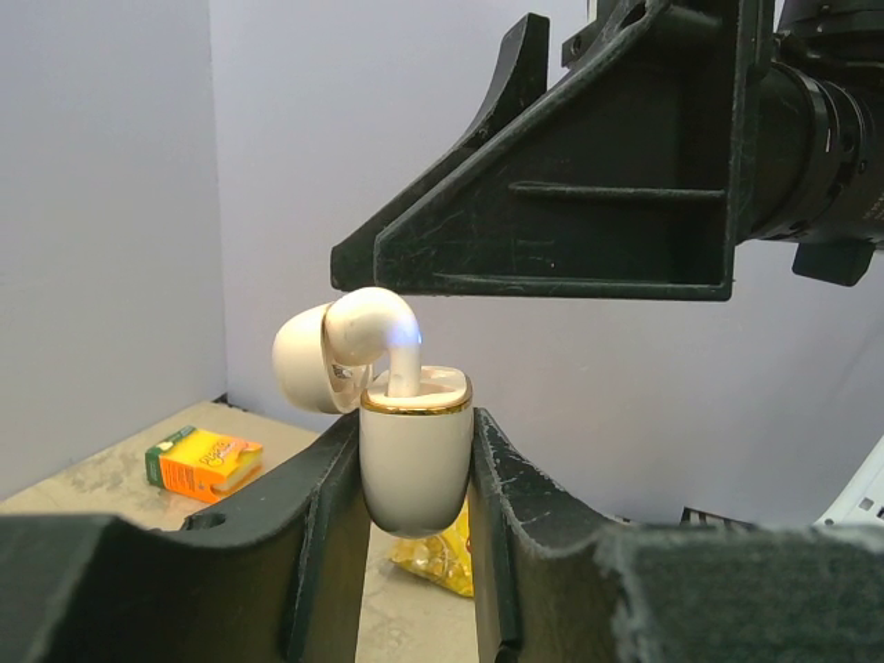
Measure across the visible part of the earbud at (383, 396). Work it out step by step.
Actual size: about 4.8 cm
Opposite edges: (320, 307), (460, 505)
Size in the image = sqrt((460 - 320)^2 + (505 - 307)^2) = 242 px
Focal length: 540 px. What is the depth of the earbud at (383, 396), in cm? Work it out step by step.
Depth = focal length * actual size / size in the image = 540 * 4.8 / 242 = 10.7 cm
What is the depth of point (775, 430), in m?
0.627
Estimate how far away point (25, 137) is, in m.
0.552
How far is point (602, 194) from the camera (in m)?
0.125
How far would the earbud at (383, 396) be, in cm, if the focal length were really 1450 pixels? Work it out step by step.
Depth = focal length * actual size / size in the image = 1450 * 4.8 / 242 = 28.8 cm
